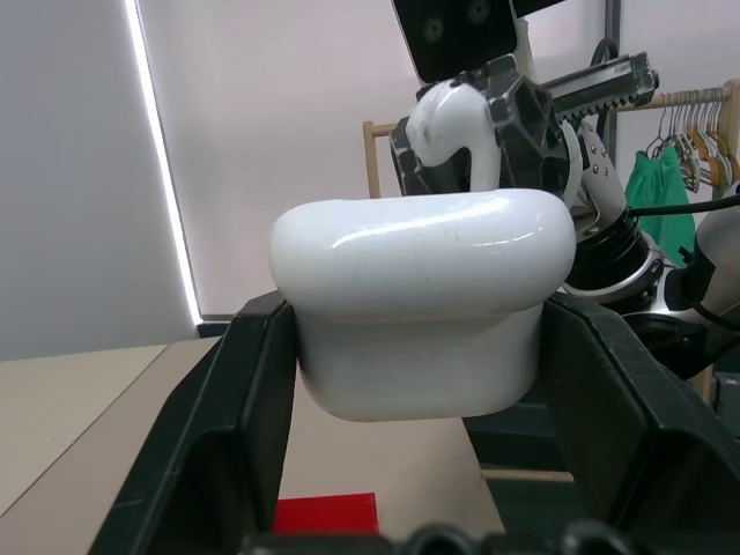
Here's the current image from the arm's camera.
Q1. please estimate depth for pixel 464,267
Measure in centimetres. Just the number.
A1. 7.4

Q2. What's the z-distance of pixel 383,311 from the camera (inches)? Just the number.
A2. 3.1

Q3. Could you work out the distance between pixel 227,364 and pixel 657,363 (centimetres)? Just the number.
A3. 6.3

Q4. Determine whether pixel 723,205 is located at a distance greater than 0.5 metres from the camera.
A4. nope

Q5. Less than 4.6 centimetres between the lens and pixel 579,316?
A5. nope

